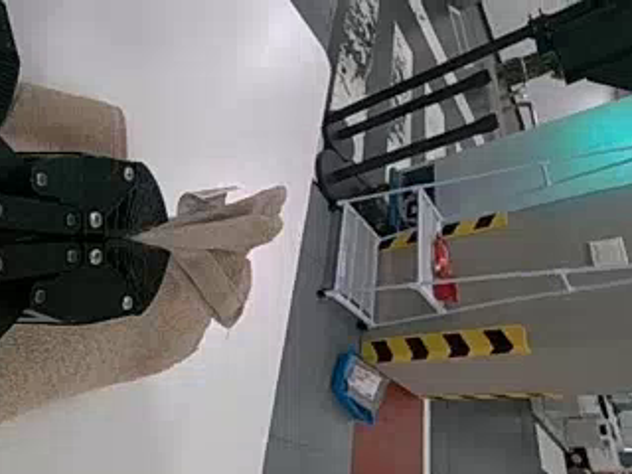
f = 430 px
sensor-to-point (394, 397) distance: 2.47 metres
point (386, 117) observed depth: 2.27 metres
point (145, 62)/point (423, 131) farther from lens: point (423, 131)
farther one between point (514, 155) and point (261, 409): point (514, 155)
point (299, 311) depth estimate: 1.88 metres
